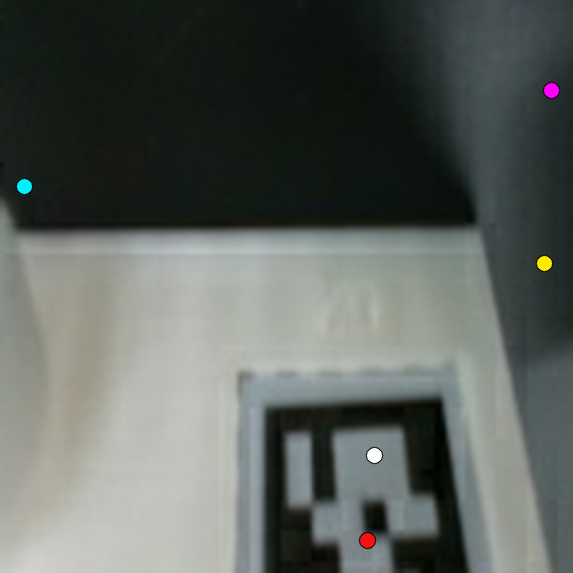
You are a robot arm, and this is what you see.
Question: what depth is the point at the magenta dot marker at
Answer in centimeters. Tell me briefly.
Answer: 6.9 centimeters.

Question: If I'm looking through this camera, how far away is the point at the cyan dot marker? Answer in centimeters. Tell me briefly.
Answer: 7.6 centimeters, roughly.

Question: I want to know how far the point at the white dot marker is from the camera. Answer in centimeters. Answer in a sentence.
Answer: It's about 6.5 centimeters away.

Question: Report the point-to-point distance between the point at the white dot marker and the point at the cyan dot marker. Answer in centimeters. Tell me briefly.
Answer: Just about 4.5 centimeters.

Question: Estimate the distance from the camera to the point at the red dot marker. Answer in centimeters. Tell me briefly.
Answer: About 6.2 centimeters.

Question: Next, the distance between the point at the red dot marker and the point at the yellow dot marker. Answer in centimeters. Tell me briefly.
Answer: Just about 3.6 centimeters.

